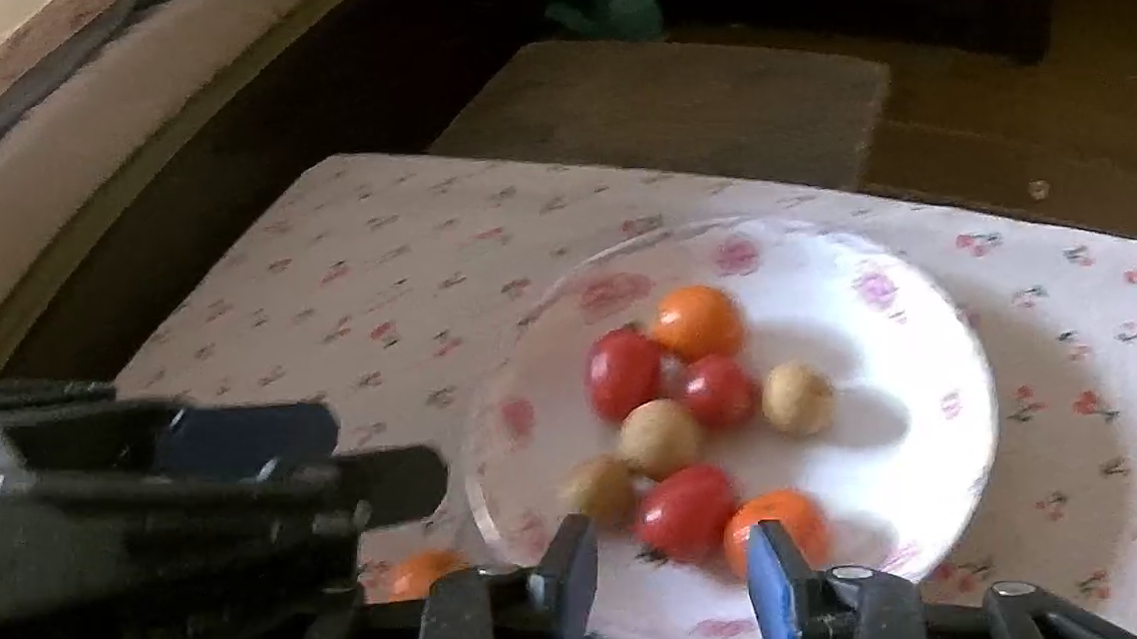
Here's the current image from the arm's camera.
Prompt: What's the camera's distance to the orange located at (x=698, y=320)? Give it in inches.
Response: 11.1 in

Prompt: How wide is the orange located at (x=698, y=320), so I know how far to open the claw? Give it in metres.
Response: 0.035 m

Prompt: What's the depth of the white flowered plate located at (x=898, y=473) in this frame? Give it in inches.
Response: 10.0 in

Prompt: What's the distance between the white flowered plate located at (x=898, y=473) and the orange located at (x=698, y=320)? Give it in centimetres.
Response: 9.4 cm

